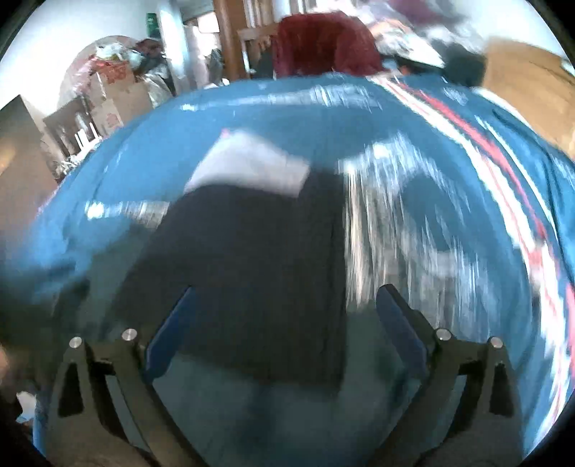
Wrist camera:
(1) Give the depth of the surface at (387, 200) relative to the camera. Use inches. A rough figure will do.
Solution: 13 inches.
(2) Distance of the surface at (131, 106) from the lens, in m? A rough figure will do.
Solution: 1.22 metres.
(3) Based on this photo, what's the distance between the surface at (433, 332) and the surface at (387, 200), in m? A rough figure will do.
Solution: 0.29 metres.
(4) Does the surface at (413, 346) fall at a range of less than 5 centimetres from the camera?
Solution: No.
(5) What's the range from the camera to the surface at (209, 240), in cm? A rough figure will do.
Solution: 28 centimetres.
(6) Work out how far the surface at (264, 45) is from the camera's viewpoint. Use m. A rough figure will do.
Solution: 1.38 metres.
